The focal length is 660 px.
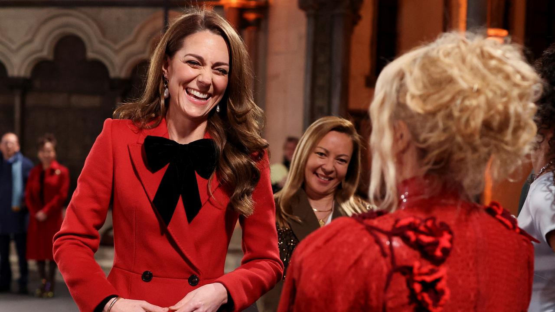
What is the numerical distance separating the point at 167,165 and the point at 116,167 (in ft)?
0.52

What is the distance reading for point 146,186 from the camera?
6.66ft

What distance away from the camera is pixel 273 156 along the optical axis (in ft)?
34.1

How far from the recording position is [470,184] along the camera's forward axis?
51.4 inches

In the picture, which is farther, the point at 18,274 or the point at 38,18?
the point at 38,18

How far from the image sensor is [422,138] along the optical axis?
4.08 ft

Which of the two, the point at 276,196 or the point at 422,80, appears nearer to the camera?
the point at 422,80

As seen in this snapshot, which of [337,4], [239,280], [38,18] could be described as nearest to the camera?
[239,280]

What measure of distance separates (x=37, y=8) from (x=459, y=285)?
11462 mm

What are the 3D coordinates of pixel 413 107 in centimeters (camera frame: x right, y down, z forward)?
(25, -9, 122)

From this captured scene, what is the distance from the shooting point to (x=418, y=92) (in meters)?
1.22

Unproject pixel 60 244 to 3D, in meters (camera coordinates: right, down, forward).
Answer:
(-0.64, 0.26, 1.95)

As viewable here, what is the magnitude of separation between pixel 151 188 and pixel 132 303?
366mm

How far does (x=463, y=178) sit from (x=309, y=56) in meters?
8.81

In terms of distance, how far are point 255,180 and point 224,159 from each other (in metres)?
0.12

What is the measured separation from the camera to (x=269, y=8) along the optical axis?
416 inches

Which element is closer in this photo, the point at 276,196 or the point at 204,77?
the point at 204,77

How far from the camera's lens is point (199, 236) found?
6.69 ft

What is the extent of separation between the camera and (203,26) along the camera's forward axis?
210cm

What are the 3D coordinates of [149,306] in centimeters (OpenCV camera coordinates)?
(-36, 42, 184)

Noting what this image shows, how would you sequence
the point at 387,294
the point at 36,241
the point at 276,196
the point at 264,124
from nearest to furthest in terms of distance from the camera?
the point at 387,294 → the point at 264,124 → the point at 276,196 → the point at 36,241

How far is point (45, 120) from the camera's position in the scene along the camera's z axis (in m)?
12.0

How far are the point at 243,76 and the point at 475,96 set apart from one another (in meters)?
1.09
